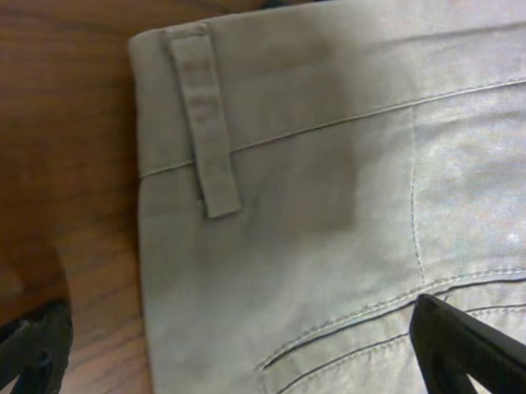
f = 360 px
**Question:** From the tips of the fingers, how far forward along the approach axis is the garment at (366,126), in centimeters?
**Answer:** Approximately 6.4 centimeters.

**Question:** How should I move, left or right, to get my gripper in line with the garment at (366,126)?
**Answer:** That's right.

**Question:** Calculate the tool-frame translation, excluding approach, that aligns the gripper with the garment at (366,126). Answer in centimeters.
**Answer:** Go 4.9 centimeters right and 3.9 centimeters up.

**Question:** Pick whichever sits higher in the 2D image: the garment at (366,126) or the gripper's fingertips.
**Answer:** The garment at (366,126) is higher in the 2D image.

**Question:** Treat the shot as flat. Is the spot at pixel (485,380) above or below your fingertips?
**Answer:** In the shot, the spot at pixel (485,380) is below the fingertips.

